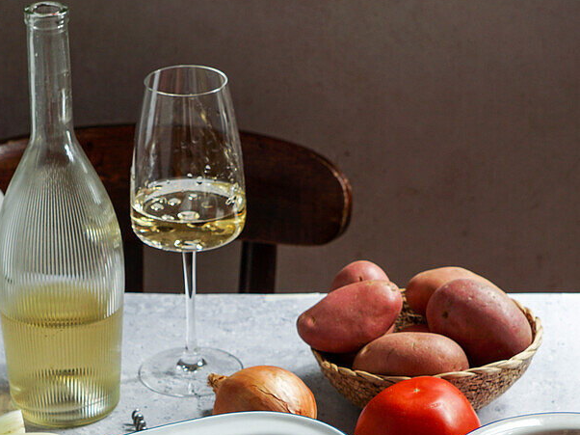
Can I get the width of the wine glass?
Around 81 mm, I'd say.
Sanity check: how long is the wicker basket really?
Estimated 149 mm.
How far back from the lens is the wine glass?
The camera is 1117 mm from the wine glass.
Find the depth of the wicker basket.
Looks like 1078 mm.
